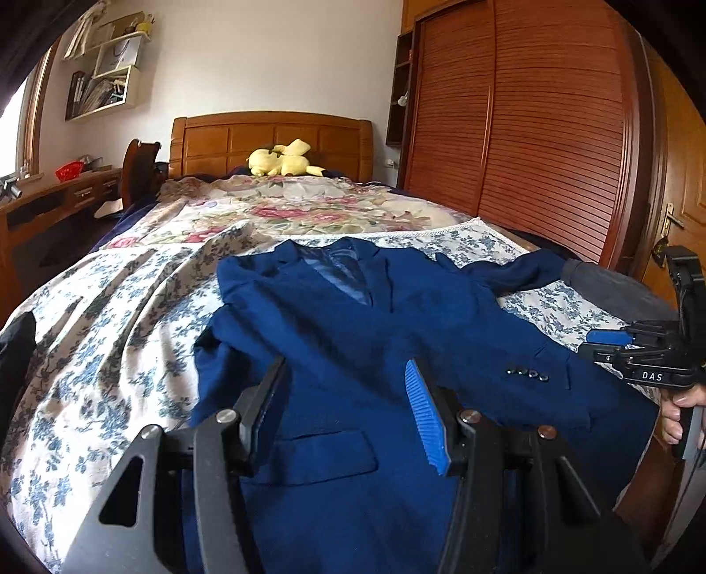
Input: Find a yellow plush toy. Give the pixel, then the depth in centimeters. It may not be in the frame, in which case answer "n/a".
Output: (282, 159), 151 centimetres
Input: Find a flap pocket and give the pixel. It may not be in the frame, in which case answer "n/a".
Output: (326, 455)
Input: Depth to the surface at (444, 159), please. Measure in centimeters.
Output: Approximately 132 centimetres.
Input: How big is the depth gap between the surface at (349, 171) and the wardrobe near (529, 110) in centimeters? It may not be in the frame, in which case answer "n/a".
Output: It's 110 centimetres deeper.
Input: So how far away from us is the surface at (304, 161) in this picture in centimeters?
Output: Around 156 centimetres.
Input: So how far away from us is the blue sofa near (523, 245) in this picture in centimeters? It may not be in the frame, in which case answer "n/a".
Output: n/a
